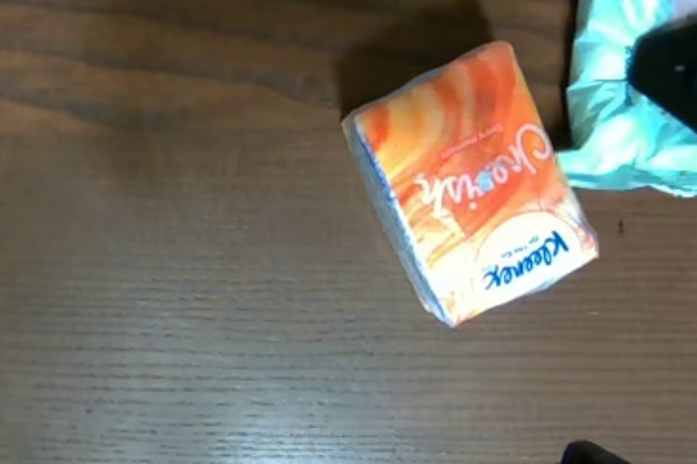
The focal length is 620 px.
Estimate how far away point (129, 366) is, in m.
0.218
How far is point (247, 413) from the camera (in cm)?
22.1
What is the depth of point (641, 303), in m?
0.219
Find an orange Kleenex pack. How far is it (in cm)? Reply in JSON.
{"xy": [470, 180], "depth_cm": 18.0}
